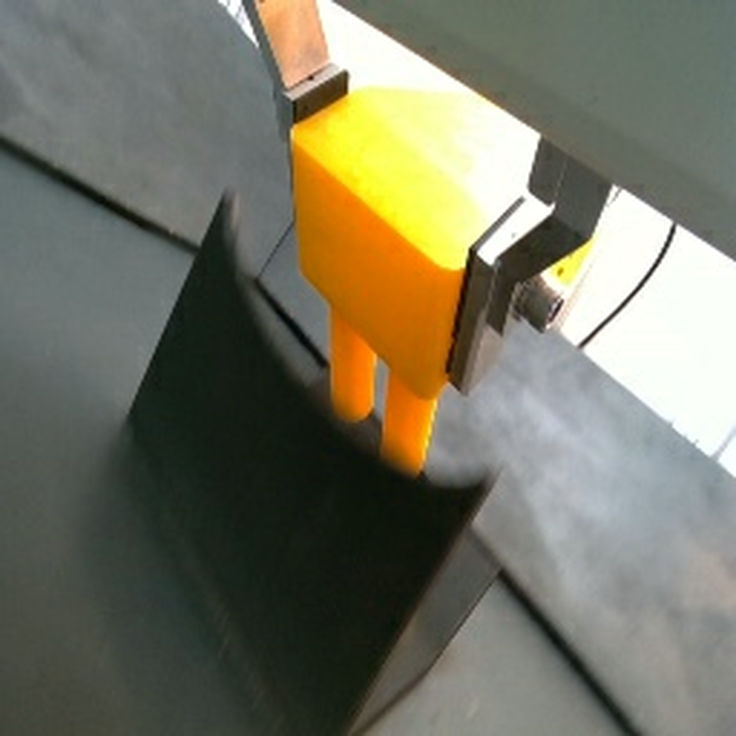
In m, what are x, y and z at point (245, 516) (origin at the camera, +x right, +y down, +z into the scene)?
(-0.035, 0.033, 0.138)

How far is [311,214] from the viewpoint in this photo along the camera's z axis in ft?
0.577

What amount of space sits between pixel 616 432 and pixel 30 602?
0.398 meters

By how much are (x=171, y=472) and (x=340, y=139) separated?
0.113 m

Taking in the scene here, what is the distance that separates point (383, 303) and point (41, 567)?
0.115 m

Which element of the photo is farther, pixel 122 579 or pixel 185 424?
pixel 185 424

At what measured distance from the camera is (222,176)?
1.421 feet

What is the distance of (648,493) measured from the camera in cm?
34.4

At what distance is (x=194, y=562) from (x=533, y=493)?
272 mm

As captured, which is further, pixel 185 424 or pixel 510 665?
pixel 510 665

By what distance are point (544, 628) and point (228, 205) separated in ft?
0.898

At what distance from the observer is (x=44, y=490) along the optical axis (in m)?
0.124

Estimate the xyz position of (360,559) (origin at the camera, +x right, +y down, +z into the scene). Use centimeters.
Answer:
(0.0, 3.6, 11.6)

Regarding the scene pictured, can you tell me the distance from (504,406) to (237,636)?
0.988ft

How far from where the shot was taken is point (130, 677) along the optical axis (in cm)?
10.3

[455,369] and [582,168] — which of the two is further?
[455,369]

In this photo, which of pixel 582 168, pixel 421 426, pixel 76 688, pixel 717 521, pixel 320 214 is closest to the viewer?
pixel 76 688

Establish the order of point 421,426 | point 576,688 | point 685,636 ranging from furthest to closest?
1. point 685,636
2. point 576,688
3. point 421,426

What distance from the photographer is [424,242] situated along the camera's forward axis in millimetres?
149

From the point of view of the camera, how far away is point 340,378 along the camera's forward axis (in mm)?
250

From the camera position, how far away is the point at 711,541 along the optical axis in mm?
324

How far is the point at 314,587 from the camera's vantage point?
123mm

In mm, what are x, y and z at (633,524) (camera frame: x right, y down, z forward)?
(203, 85, 329)
